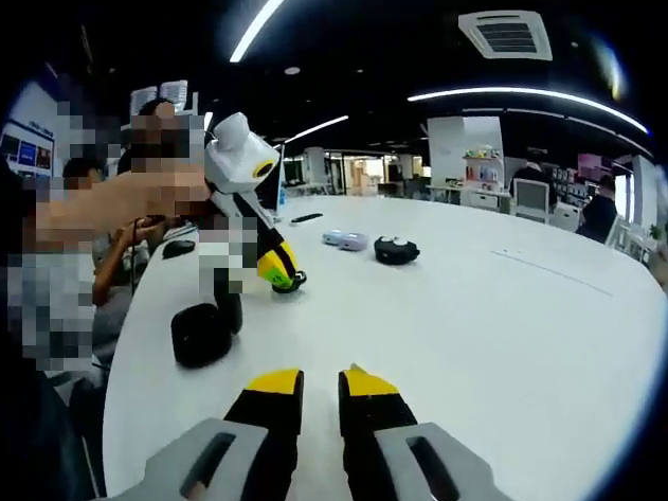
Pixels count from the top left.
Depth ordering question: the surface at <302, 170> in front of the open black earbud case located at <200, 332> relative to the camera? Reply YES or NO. NO
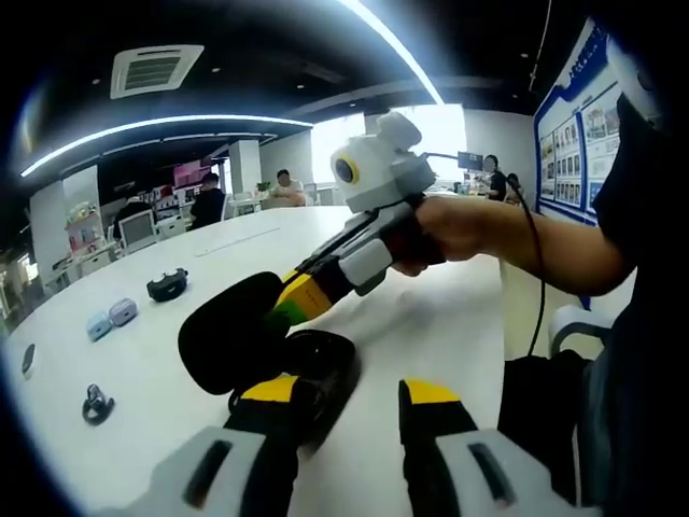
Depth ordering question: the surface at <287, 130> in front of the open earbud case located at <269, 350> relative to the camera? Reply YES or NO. NO
